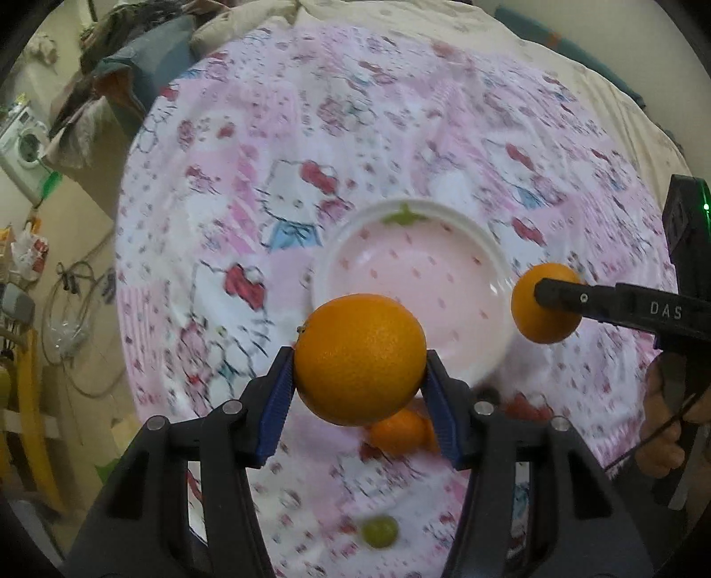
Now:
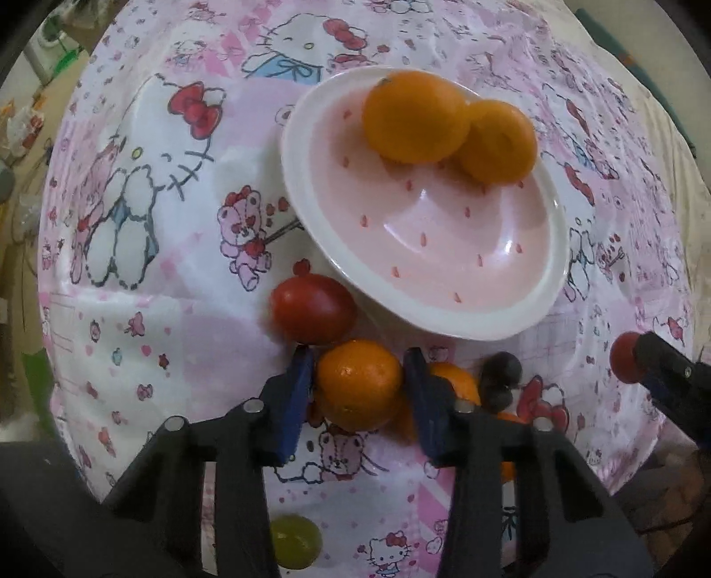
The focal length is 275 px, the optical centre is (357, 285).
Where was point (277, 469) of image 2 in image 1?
[362, 489]
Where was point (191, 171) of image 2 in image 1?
[264, 335]
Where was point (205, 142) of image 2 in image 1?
[262, 312]
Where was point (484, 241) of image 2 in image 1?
[457, 319]
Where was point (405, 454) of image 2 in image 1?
[437, 463]
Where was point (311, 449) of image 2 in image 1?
[380, 473]
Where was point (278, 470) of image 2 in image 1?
[363, 489]
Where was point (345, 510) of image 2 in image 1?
[409, 505]
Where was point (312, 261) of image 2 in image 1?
hidden
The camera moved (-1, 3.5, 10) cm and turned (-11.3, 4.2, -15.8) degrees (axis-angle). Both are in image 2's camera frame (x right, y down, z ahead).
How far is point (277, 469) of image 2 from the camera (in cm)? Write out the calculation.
Match in image 1: (362, 489)
Lens distortion: too large to triangulate
Depth ≈ 10.8 cm
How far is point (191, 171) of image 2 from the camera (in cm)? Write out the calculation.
Match in image 1: (264, 335)
Lens distortion: too large to triangulate
Depth ≈ 11.8 cm
